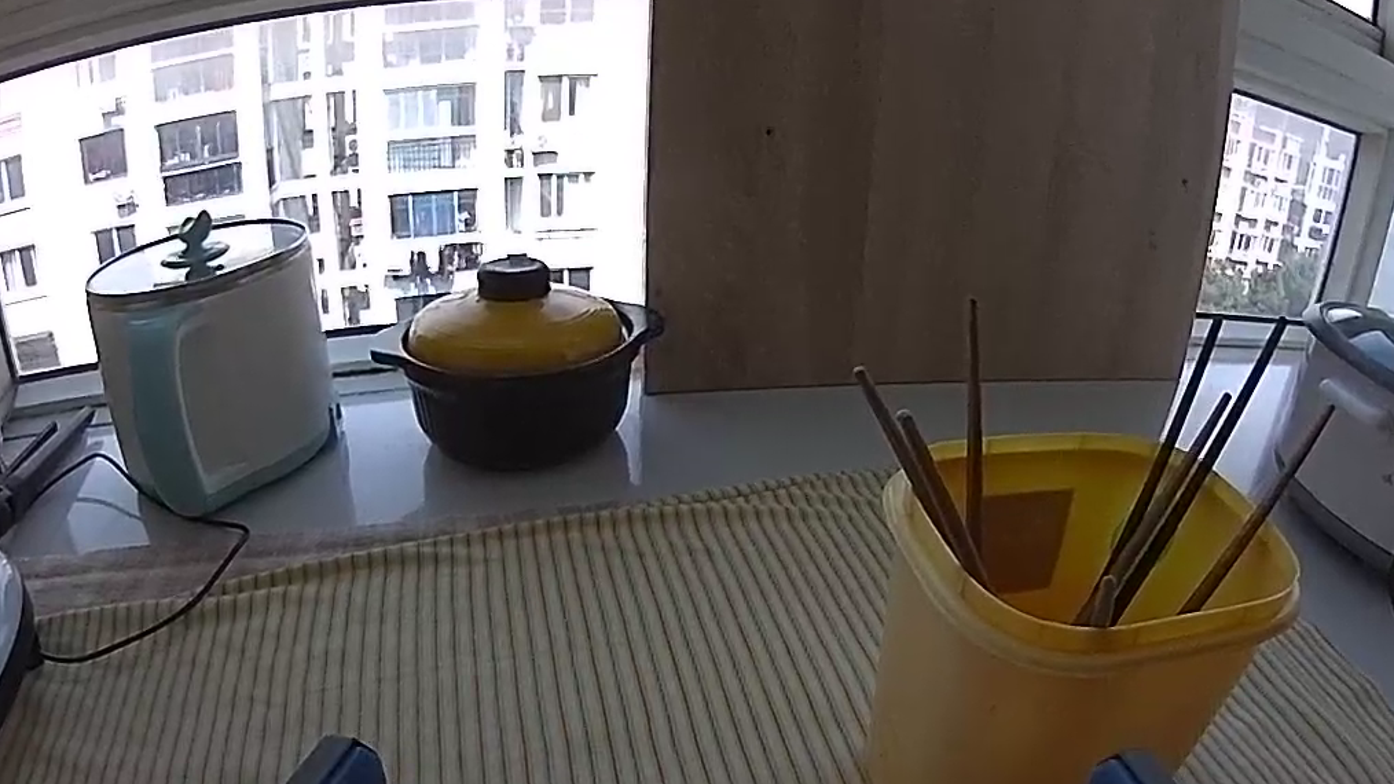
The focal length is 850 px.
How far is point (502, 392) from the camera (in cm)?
50.2
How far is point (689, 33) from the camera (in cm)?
52.8
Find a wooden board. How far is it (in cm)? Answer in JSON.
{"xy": [910, 103], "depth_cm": 58.9}
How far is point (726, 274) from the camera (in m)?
0.626
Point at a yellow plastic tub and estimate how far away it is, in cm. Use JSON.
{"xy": [994, 711], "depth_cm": 24.4}
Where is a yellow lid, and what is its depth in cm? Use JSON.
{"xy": [520, 321], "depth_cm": 51.8}
